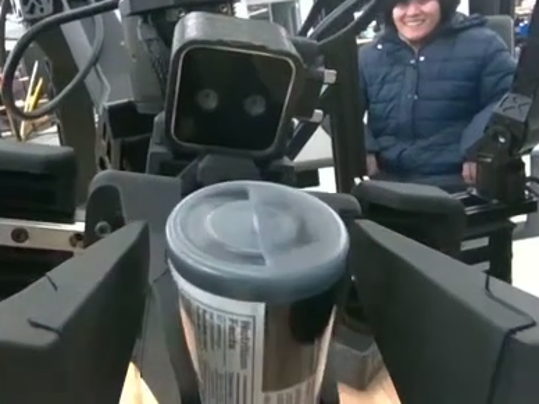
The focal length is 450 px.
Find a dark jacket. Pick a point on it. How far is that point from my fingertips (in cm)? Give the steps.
Where the fingertips would meet: at (252, 236), depth ~ 11.0 cm
Dark jacket: at (434, 89), depth ~ 128.9 cm
Ahead = object depth - fingertip depth = 128.9 - 11.0 = 117.9 cm
Right of the fingertips ~ 63.2 cm
Down from the fingertips ~ -21.7 cm
Distance = sqrt(ahead**2 + right**2 + down**2) = sqrt(117.9**2 + 63.2**2 + (-21.7)**2) = 135.5 cm
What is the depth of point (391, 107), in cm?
136.9
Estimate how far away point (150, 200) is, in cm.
14.0
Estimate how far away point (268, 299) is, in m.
0.066
